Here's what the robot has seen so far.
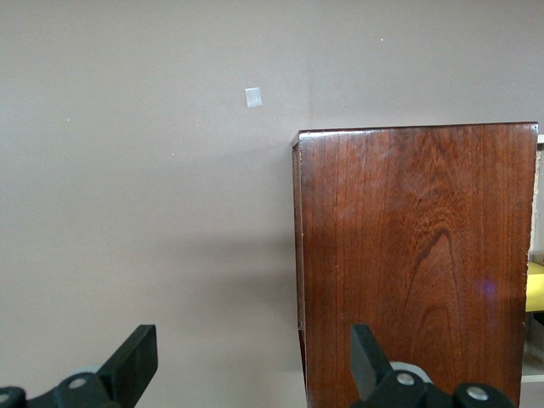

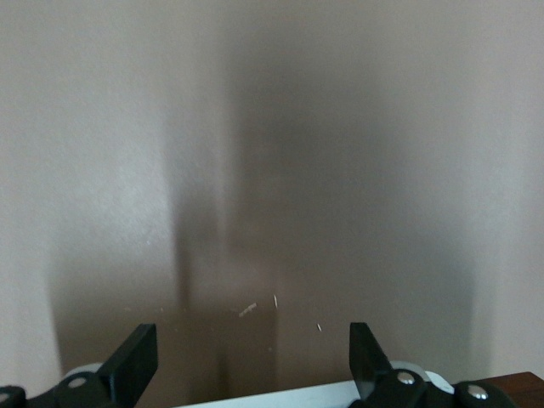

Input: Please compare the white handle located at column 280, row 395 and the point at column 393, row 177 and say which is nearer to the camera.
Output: white handle located at column 280, row 395
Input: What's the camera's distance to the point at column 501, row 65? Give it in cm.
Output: 28.0
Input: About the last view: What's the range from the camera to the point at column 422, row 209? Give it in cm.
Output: 28.7
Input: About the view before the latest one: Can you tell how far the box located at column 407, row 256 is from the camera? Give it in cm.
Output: 36.9
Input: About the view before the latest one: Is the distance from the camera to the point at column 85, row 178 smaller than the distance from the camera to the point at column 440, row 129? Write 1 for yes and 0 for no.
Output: 0
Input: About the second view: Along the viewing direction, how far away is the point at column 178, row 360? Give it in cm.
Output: 26.7
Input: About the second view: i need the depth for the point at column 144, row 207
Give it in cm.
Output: 24.5
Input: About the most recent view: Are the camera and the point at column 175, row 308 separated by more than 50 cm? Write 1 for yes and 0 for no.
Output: 0
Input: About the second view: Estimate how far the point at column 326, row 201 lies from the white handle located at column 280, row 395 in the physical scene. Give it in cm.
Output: 14.5
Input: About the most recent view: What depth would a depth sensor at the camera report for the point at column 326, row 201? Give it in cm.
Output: 27.1
